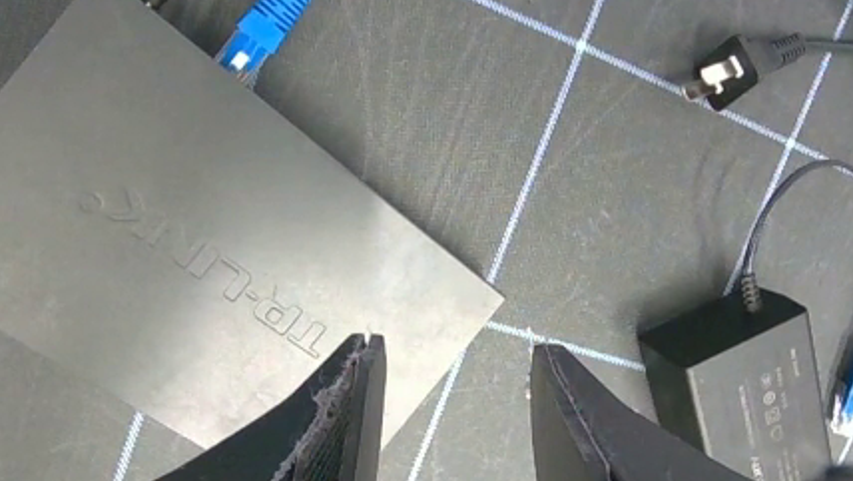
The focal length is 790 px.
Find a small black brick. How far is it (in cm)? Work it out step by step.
Position in the image: (738, 384)
Opposite edges: (655, 408), (817, 375)
Span in pixels = √((817 − 655)² + (408 − 375)²) = 165 px
Real span ≈ 6.5 cm
Distance from the camera = focal length × real span / span in pixels = 790 × 6.5 / 165 = 31.1 cm
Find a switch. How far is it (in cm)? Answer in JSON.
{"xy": [194, 244], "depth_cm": 23.5}
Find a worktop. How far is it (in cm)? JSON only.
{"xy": [491, 106], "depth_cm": 27.9}
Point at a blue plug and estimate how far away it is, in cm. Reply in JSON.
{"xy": [258, 28], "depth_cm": 23.2}
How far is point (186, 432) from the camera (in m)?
0.248
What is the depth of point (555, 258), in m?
0.302
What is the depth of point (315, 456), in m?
0.089
